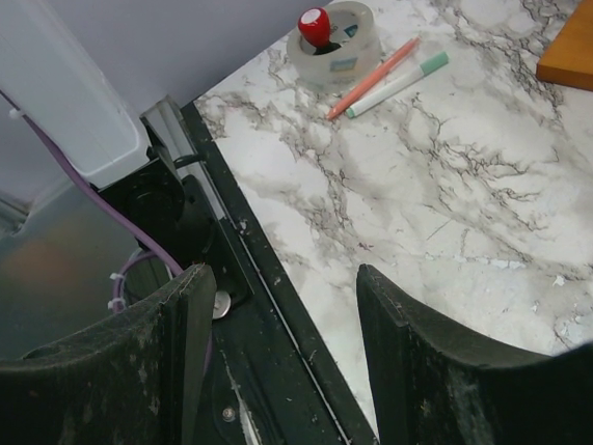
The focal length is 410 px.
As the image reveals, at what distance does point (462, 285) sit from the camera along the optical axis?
32.1 cm

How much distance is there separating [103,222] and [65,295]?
103mm

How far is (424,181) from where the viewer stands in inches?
15.00

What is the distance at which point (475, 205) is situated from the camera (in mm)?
349

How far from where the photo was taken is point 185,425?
0.362ft

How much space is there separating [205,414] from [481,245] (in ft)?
0.899

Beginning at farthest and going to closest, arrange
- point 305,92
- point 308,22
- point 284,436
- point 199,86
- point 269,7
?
1. point 199,86
2. point 269,7
3. point 305,92
4. point 308,22
5. point 284,436

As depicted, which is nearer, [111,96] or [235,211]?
[111,96]

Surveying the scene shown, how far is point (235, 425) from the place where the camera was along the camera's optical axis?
0.336 meters

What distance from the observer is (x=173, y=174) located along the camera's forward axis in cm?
34.9

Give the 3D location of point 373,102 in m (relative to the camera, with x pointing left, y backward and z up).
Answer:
(-0.085, -0.447, 0.133)

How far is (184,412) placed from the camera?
10.9 centimetres

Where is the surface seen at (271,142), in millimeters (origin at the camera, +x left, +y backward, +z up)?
(30, -491, 96)

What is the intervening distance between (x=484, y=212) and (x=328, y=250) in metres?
0.141

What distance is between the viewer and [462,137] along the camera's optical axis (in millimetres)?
387

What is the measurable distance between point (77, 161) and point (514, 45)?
0.429 meters

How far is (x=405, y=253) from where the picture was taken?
0.354 m

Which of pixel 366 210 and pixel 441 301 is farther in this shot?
pixel 366 210

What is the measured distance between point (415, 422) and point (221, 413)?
31.3 cm

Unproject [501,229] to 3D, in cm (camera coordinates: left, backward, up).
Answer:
(-16.7, -33.0, -0.6)

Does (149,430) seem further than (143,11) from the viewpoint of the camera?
No

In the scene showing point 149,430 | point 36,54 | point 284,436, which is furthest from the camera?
point 284,436

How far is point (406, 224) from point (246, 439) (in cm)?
22.7
